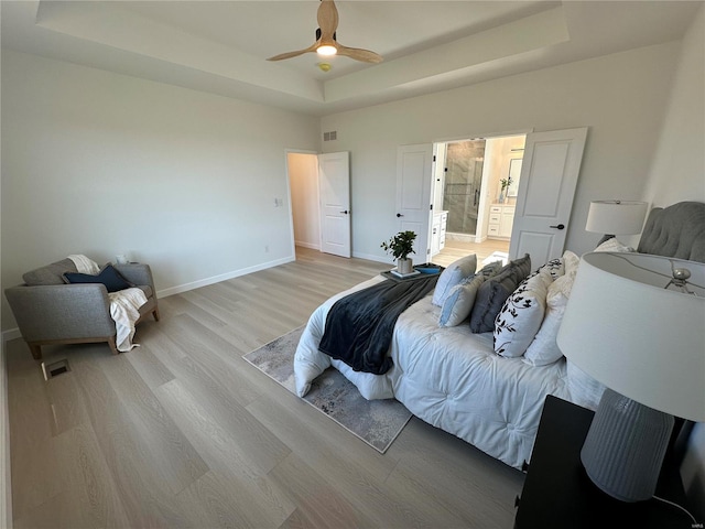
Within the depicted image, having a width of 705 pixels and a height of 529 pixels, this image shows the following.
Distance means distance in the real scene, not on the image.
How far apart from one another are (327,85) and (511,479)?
5018 millimetres

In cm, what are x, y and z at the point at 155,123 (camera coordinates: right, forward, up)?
(-245, 348, 175)

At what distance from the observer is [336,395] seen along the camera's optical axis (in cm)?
204

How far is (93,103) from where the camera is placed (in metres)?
3.02

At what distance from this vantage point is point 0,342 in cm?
265

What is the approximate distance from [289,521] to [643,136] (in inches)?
176

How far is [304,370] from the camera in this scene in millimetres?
2047

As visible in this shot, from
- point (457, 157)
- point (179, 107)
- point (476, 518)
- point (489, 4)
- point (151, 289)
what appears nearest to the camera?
point (476, 518)

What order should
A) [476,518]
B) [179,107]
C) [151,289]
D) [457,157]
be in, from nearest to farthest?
[476,518], [151,289], [179,107], [457,157]

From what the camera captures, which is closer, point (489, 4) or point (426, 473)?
point (426, 473)

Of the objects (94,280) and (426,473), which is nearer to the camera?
(426,473)

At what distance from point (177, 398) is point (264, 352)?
0.73m

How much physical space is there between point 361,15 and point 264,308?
325 cm

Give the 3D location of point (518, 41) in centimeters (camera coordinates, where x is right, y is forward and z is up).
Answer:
(165, 279, 222)

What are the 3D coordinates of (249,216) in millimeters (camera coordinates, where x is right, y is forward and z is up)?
(-1721, 4672, 801)

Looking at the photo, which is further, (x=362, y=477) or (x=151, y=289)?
(x=151, y=289)

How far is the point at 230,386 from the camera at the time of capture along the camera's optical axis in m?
2.15

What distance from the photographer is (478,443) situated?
1525 mm

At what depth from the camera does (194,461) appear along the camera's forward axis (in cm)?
158

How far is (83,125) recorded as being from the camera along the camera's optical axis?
2.98 m

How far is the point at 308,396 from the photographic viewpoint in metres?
2.04

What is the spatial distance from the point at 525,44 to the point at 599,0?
79cm

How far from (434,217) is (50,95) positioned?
5.19m
